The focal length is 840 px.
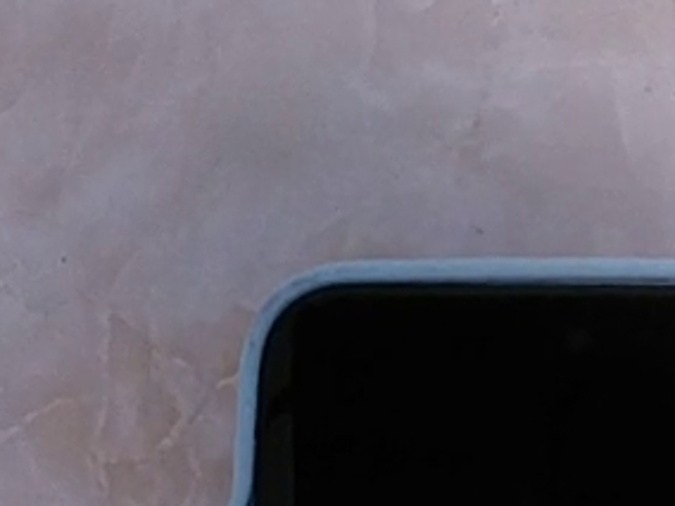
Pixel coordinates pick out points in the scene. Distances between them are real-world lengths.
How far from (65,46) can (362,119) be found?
2.50 inches

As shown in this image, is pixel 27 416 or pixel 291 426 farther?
pixel 27 416

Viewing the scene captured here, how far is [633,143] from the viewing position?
11.5cm

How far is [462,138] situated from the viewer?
123mm

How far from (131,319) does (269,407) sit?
3.1 centimetres

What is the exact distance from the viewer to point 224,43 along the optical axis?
0.460ft

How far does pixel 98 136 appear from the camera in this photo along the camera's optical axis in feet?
0.47

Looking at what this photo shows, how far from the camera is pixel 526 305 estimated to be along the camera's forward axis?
10.8 centimetres

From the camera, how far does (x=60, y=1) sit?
15.6 cm

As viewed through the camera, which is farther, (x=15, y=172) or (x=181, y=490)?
(x=15, y=172)

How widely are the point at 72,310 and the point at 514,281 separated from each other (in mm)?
74

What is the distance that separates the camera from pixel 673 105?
11.4 centimetres

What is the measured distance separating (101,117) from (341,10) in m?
0.05

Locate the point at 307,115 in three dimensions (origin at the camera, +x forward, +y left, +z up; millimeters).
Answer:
(132, 5, 22)

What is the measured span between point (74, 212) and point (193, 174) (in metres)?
0.02

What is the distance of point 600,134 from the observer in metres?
0.12

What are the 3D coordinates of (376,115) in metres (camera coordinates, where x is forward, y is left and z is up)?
(0.128, -0.006, 0.021)

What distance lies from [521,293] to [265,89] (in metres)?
0.06

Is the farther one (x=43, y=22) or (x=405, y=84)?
(x=43, y=22)

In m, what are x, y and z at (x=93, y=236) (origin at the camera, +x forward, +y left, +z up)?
(0.140, 0.042, 0.003)

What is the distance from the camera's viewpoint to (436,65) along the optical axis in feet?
0.42
